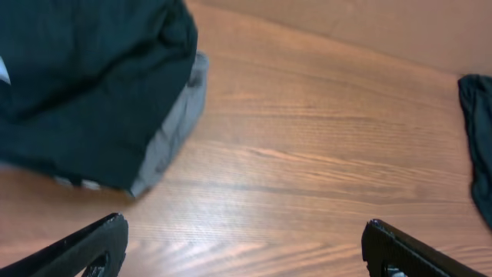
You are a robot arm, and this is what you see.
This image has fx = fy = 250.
Measured left/right from the fingertips, the grey garment seen at column 173, row 133 sits 9.5 centimetres to the left.
The grey garment seen at column 173, row 133 sits 32.4 centimetres from the camera.
